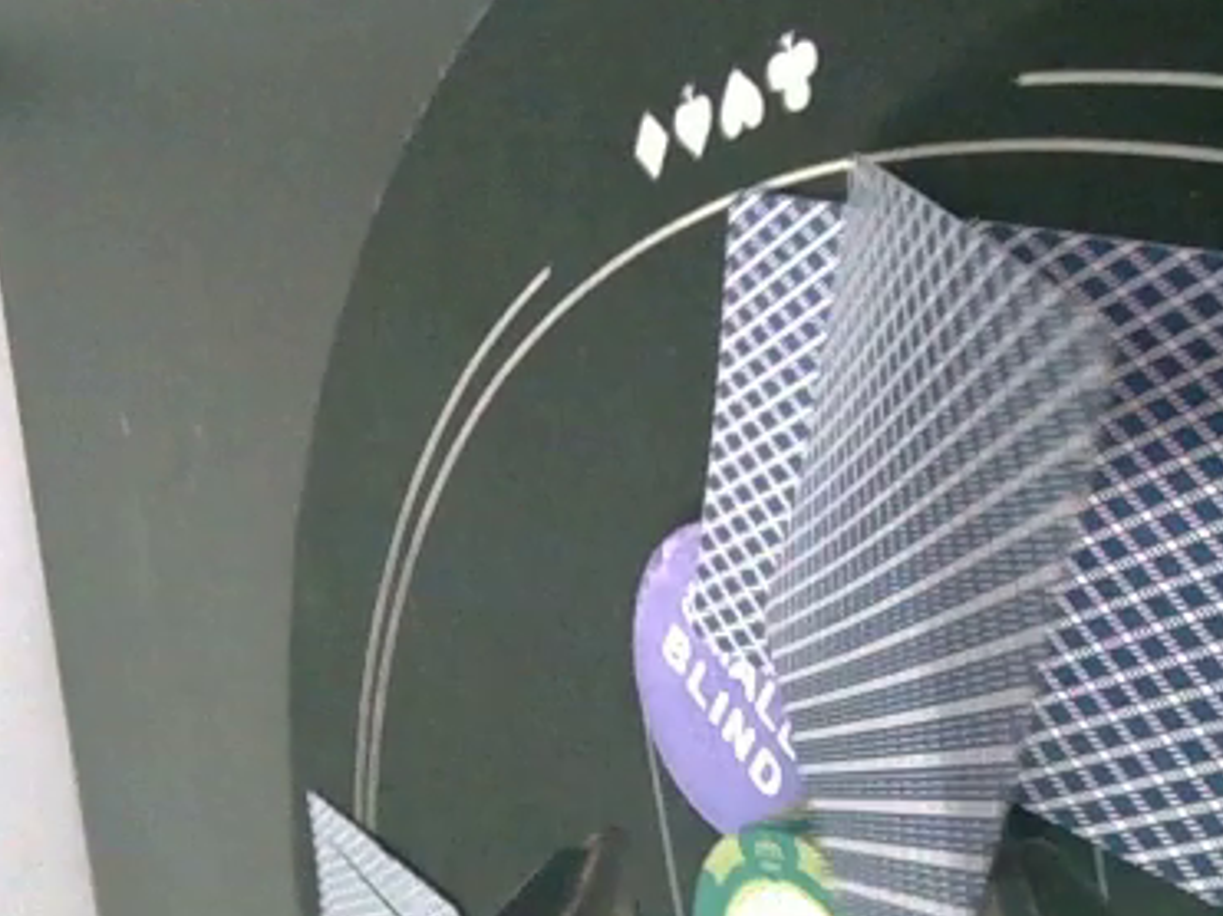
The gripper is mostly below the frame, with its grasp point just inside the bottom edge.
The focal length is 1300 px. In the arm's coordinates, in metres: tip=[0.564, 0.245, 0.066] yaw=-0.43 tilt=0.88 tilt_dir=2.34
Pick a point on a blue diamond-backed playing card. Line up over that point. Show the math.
Blue diamond-backed playing card: pixel (1152, 749)
Where the gripper would land: (1177, 735)
Offset right in the picture: about -0.003 m
Offset up in the picture: about -0.003 m
Picture right, in the arm's axes = (cos(yaw), sin(yaw)) = (cos(-0.43), sin(-0.43)) = (0.909, -0.417)
Picture up, in the arm's axes = (-sin(yaw), cos(yaw)) = (0.417, 0.909)
Move = offset right * picture right + offset up * picture up = -0.003 * (0.909, -0.417) + (-0.003) * (0.417, 0.909) = (-0.004, -0.001) m
New position = tip + move = (0.564, 0.245) + (-0.004, -0.001) = (0.560, 0.244) m
Distance to move = sqrt((-0.004)^2 + (-0.001)^2) = 0.004 m
Lined up to begin with (within 0.02 m)? 0.004 < 0.02, so yes
